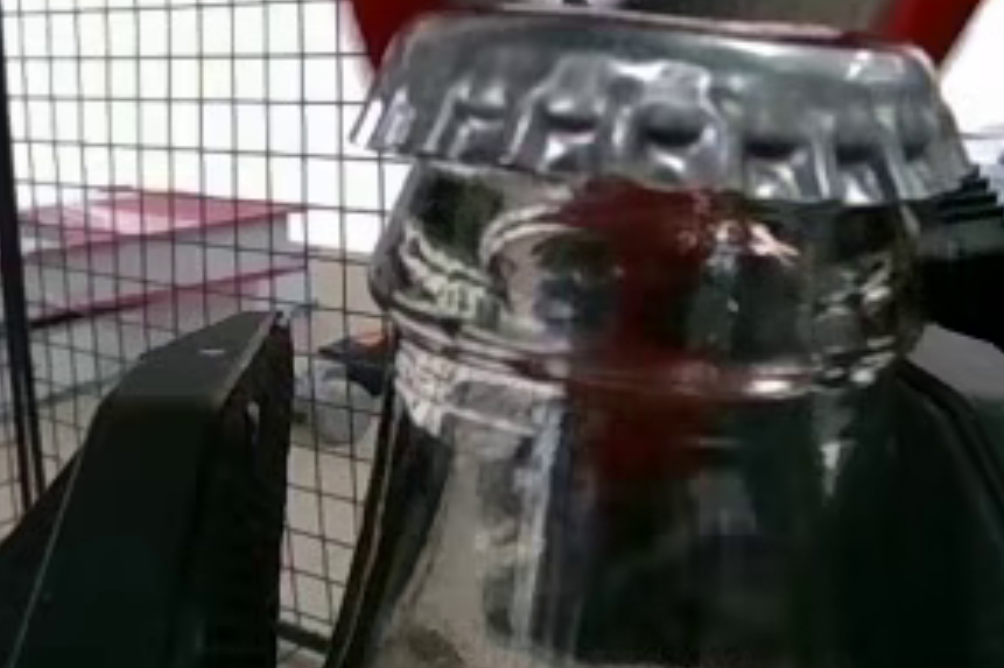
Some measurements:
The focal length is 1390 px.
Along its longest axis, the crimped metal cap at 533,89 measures 1.2 in.
